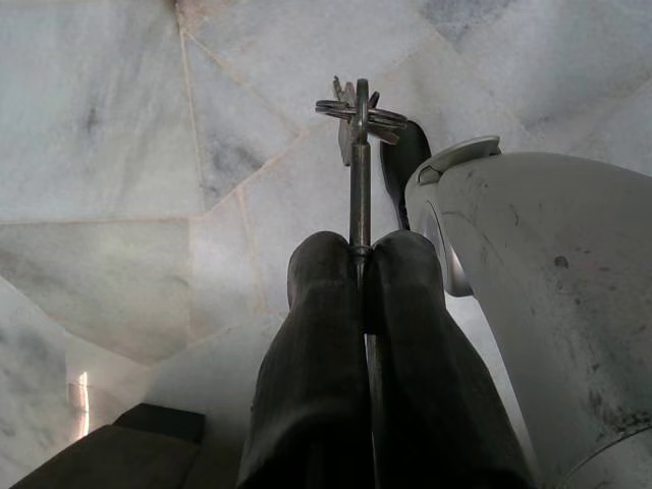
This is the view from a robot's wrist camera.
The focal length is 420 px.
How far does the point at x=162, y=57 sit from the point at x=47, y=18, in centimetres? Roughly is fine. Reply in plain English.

About 19 centimeters, straight-line.

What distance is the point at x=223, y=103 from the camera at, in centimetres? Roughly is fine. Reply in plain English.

Around 62 centimeters.

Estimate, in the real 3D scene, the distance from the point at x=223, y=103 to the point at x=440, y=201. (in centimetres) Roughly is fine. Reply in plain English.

Somewhere around 48 centimeters.

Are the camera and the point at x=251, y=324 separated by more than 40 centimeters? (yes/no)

yes

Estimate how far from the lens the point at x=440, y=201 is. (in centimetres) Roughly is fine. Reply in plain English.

The depth is 24 centimeters.

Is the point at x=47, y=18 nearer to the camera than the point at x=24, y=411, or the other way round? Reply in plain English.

That would be the point at x=47, y=18.

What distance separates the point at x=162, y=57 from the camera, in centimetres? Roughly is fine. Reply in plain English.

The point at x=162, y=57 sits about 61 centimeters away.

